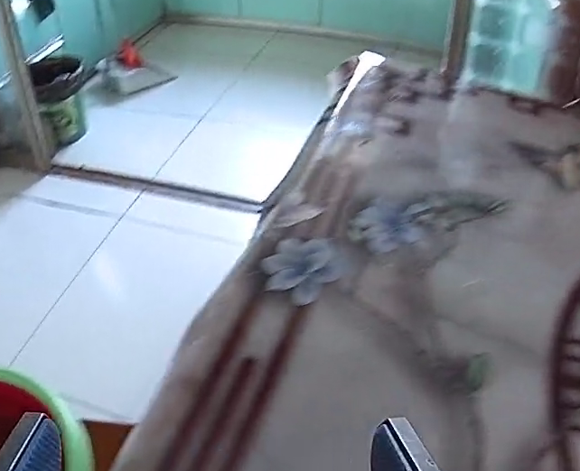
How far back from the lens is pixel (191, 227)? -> approximately 61.5 in
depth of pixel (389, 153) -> approximately 21.1 in
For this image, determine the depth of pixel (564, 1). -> approximately 40.1 in
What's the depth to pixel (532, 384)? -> approximately 13.6 in
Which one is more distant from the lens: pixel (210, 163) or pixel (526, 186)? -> pixel (210, 163)
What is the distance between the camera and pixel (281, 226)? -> approximately 17.8 in
